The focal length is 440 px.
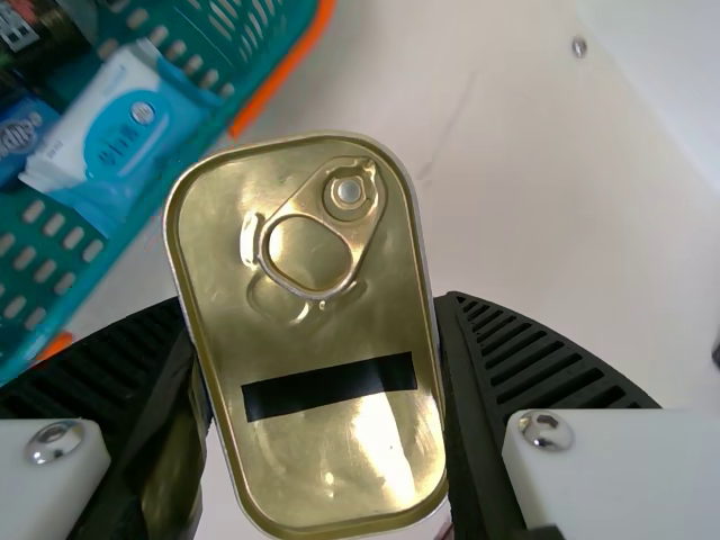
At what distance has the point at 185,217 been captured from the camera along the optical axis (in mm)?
97

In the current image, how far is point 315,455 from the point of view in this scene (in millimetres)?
105

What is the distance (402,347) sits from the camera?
103mm

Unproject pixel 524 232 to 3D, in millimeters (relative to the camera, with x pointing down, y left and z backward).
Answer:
(-25, -134, -356)

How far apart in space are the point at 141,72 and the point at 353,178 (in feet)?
1.051

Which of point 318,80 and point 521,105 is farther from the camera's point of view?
point 521,105

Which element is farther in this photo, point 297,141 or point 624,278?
point 624,278

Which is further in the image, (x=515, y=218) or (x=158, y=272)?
(x=515, y=218)

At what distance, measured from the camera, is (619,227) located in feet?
1.275

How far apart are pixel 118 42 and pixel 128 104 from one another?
2.99 inches

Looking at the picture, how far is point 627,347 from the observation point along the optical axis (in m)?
0.401

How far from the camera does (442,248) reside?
0.333 m

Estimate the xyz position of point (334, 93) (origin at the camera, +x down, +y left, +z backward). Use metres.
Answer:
(-0.116, 0.017, -0.299)

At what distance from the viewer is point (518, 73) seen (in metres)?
0.345

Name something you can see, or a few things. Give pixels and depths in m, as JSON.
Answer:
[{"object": "blue-and-white packet", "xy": [123, 134], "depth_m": 0.333}, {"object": "gold tin", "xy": [315, 326], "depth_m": 0.102}]

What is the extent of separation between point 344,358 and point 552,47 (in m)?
0.358

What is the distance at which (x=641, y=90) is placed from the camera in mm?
375
